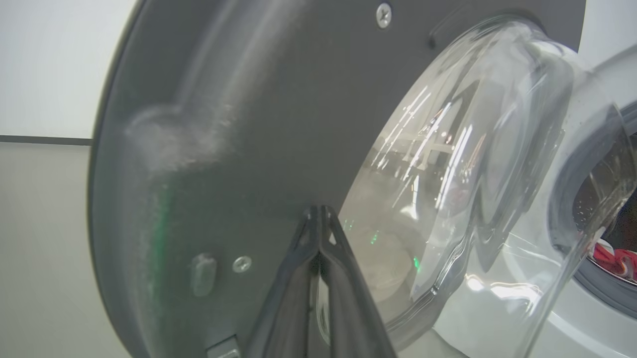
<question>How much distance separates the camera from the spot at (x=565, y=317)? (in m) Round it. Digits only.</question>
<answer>0.38</answer>
